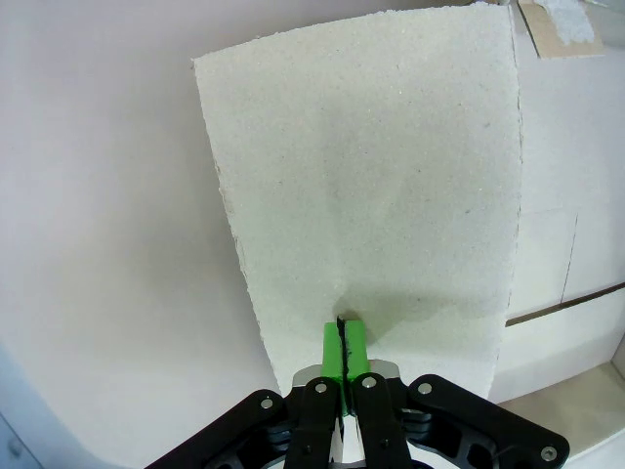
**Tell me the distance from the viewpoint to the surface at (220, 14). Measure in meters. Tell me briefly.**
Somewhere near 0.171 m.

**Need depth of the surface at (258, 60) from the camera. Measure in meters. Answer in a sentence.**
That's 0.115 m.

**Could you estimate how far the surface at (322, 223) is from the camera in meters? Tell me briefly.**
Around 0.139 m.

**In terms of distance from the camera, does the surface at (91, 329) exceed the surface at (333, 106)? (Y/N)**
Y

